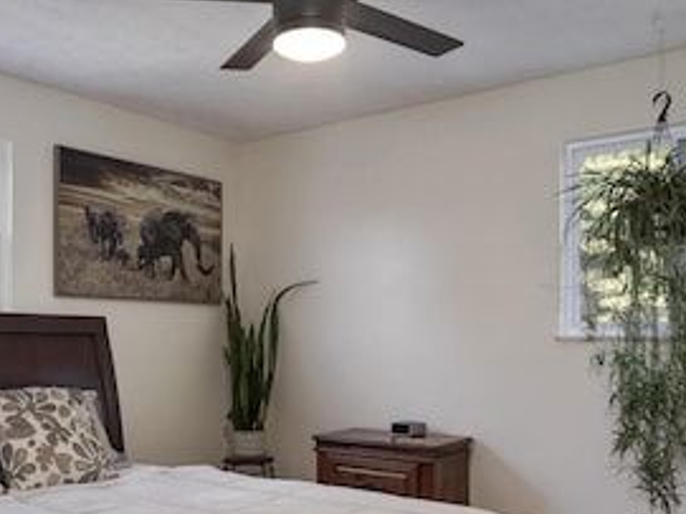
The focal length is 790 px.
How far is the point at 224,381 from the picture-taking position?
483cm

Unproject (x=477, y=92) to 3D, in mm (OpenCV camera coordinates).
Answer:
(653, -809, 4154)

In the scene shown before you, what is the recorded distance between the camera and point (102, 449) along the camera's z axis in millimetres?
3045

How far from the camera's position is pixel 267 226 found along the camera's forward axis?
4889mm

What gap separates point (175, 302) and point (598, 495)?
245 cm

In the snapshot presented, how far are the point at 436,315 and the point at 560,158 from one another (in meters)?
0.97

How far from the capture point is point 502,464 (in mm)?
3896

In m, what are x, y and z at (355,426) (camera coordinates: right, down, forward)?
(0.06, 0.96, 4.39)

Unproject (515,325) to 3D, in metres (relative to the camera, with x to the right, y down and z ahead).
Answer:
(0.83, 0.35, 3.94)

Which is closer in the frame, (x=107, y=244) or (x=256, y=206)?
(x=107, y=244)

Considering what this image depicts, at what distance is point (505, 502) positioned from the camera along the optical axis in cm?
387

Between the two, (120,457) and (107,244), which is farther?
(107,244)

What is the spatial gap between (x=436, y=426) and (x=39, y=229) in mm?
2264

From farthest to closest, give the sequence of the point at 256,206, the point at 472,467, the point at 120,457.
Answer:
the point at 256,206, the point at 472,467, the point at 120,457

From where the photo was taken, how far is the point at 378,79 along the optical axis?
392cm

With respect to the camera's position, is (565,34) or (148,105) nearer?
(565,34)

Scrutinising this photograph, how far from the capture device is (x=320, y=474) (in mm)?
3919

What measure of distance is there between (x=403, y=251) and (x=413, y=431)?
980 millimetres

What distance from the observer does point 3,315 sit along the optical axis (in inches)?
135

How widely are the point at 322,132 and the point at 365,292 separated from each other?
99cm

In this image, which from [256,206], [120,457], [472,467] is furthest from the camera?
[256,206]

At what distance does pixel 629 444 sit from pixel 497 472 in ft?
2.36

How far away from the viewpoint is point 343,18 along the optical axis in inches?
89.8
